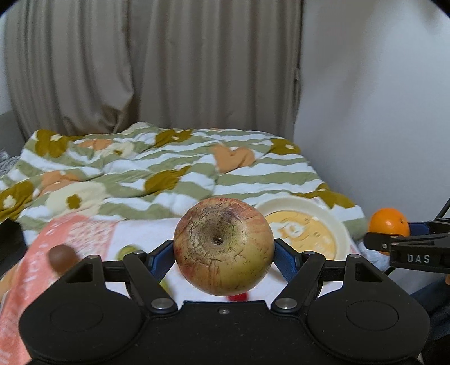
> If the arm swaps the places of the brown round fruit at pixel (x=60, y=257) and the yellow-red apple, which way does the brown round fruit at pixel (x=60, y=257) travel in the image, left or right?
right
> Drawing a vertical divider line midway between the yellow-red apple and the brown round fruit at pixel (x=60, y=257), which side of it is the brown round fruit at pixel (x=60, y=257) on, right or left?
left
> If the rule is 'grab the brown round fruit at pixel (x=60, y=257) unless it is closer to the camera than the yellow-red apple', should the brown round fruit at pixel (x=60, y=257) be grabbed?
yes
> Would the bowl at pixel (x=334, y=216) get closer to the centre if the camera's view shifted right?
yes
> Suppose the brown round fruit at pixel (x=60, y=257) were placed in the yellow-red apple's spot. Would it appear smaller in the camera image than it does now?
no
